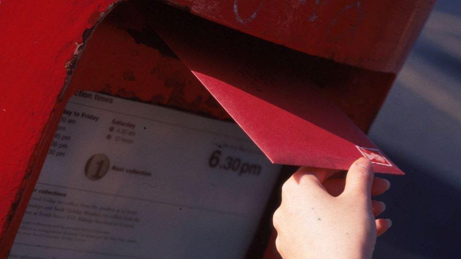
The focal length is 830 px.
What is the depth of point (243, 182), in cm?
74.8
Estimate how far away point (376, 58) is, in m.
0.60
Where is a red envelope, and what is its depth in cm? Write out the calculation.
Pixel: (269, 97)
Edges: (157, 14), (401, 172)
Span in the image = √((401 − 157)² + (172 − 14)²) = 291 px
Physical span ≈ 20.5 cm
Distance = focal length × physical span / span in the image = 830 × 20.5 / 291 = 58.5 cm
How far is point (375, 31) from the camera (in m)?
0.59
